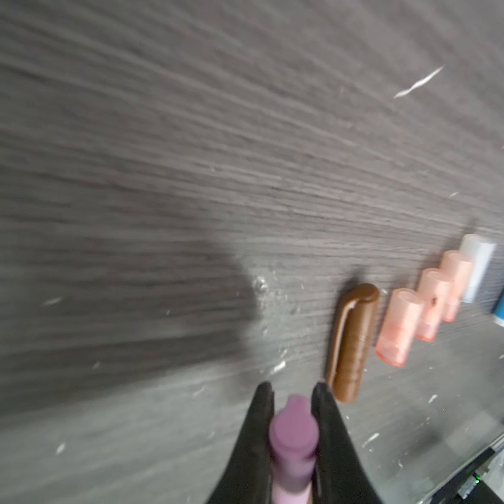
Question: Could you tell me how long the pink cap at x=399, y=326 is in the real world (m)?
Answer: 0.039 meters

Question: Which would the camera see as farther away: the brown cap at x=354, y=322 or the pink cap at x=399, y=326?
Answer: the pink cap

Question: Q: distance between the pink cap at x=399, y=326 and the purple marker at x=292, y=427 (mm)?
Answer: 89 millimeters

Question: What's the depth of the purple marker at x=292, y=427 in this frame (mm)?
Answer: 72 millimeters

